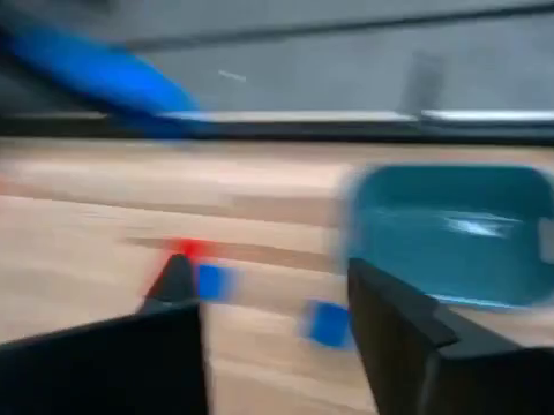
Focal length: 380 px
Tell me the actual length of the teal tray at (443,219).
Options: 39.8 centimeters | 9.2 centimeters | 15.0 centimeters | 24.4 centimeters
15.0 centimeters
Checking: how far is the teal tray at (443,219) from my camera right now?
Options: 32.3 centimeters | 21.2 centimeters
32.3 centimeters
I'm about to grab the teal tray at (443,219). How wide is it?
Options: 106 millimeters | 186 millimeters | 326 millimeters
106 millimeters
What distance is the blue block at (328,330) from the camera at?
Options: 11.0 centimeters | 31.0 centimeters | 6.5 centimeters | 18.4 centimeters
31.0 centimeters
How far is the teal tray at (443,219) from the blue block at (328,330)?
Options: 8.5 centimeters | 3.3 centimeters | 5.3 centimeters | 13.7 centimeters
13.7 centimeters
